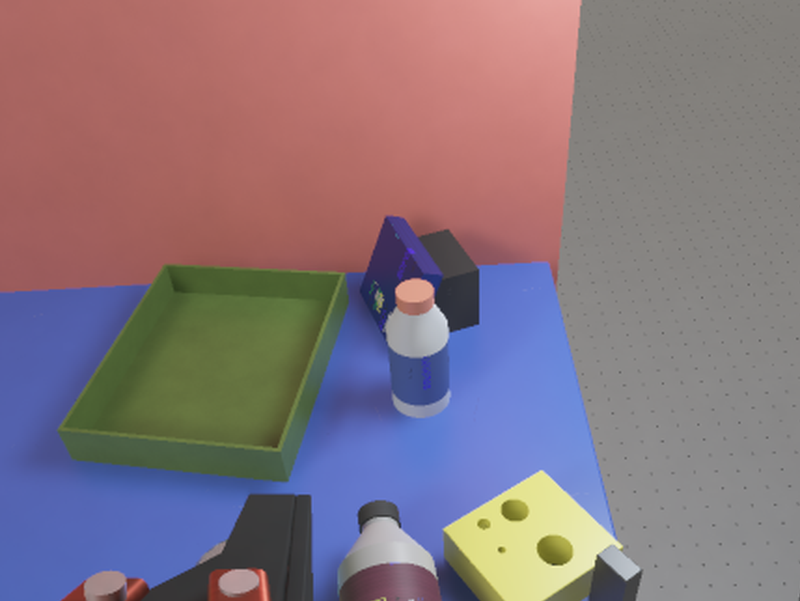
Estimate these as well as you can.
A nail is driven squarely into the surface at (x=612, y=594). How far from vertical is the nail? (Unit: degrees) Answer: 90°
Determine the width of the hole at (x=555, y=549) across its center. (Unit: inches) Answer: 1.0 inches
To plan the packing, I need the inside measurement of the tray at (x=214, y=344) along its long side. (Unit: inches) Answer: 8.9 inches
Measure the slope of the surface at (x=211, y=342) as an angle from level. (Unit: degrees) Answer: 0°
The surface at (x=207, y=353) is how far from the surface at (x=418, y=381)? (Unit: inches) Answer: 9.0 inches
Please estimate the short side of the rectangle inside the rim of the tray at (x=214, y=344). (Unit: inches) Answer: 7.4 inches
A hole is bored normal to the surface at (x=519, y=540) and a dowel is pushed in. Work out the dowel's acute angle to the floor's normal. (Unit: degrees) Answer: 0°
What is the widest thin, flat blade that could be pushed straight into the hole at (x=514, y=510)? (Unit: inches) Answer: 0.8 inches
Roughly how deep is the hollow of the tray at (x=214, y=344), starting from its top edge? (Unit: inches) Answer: 1.4 inches
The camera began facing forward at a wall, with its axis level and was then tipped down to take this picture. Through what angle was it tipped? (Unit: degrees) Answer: 38°
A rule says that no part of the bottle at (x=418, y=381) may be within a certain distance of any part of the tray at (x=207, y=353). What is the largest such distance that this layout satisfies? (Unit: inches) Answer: 2.7 inches
